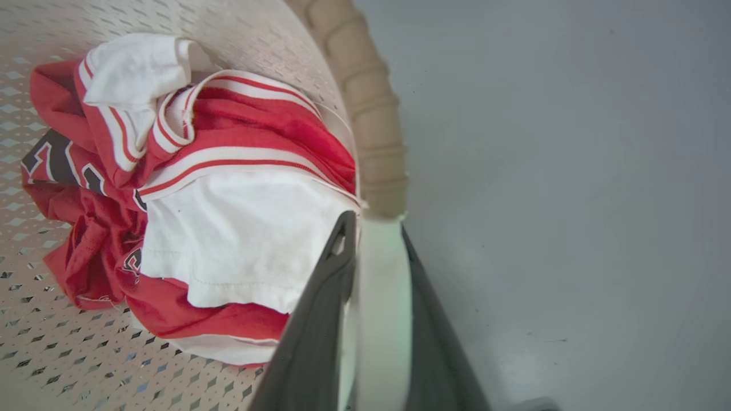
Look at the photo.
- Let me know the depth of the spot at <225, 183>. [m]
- I'd estimate 0.157 metres.
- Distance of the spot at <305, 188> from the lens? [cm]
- Depth: 15.4 centimetres.
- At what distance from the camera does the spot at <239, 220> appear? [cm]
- The depth is 15.9 centimetres.
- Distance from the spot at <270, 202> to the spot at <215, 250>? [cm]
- Just about 4.2 centimetres.
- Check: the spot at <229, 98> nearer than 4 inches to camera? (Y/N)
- N
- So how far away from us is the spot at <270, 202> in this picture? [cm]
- 15.7 centimetres, roughly.
